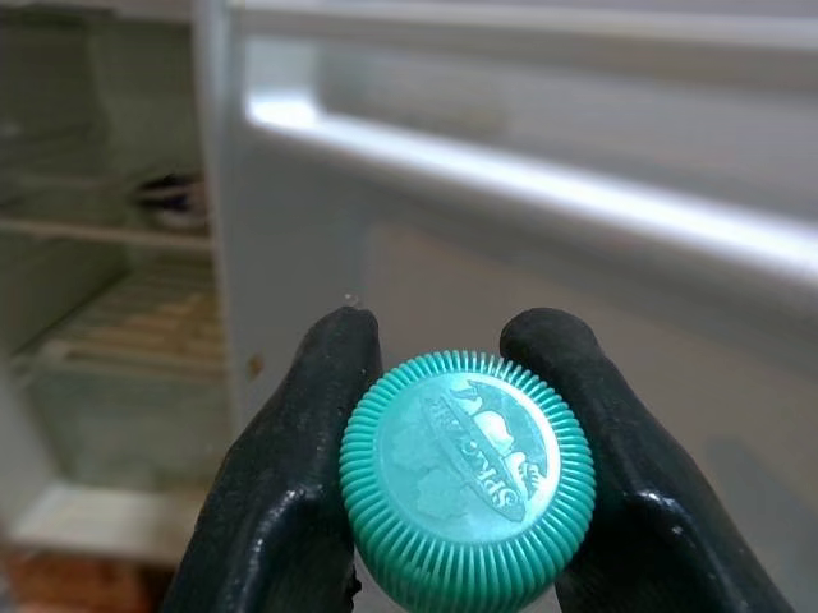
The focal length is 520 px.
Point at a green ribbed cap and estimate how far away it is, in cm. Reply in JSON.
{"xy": [467, 479], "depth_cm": 6.2}
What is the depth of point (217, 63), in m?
0.229
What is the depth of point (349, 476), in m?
0.062
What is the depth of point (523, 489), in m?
0.061
